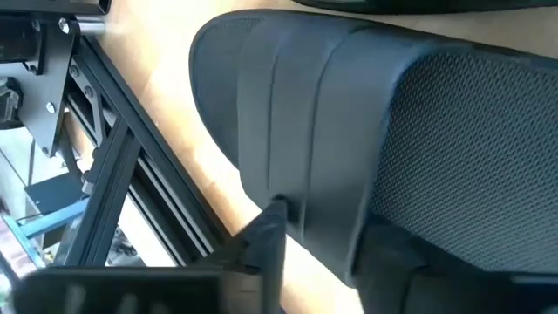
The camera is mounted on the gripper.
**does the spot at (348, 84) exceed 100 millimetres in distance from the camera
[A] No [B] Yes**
A

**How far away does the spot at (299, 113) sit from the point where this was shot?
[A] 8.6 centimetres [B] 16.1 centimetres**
A

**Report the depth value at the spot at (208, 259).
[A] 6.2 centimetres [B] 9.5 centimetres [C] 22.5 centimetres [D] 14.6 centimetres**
A

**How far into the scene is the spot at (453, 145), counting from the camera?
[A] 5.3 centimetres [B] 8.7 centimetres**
B

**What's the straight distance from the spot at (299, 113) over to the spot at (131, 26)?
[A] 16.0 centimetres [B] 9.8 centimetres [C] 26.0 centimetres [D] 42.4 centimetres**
A

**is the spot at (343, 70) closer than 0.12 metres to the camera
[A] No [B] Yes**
B

